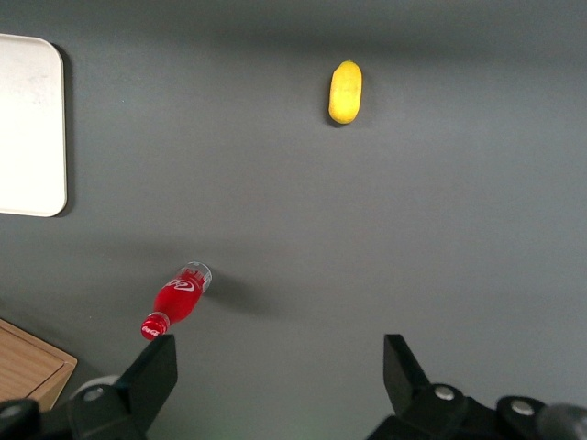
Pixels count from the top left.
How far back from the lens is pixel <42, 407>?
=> 54.9 centimetres
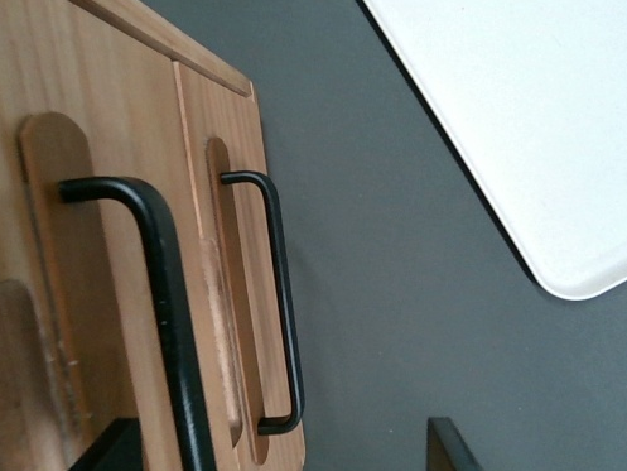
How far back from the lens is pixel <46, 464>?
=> 13.2 centimetres
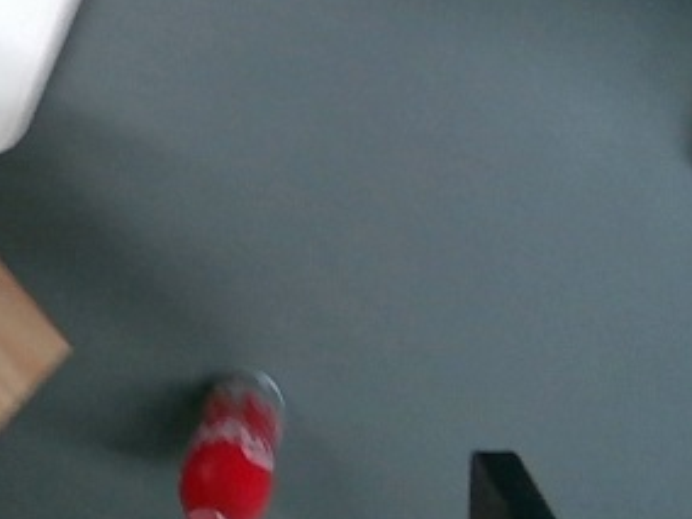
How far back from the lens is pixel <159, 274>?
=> 62.7 centimetres
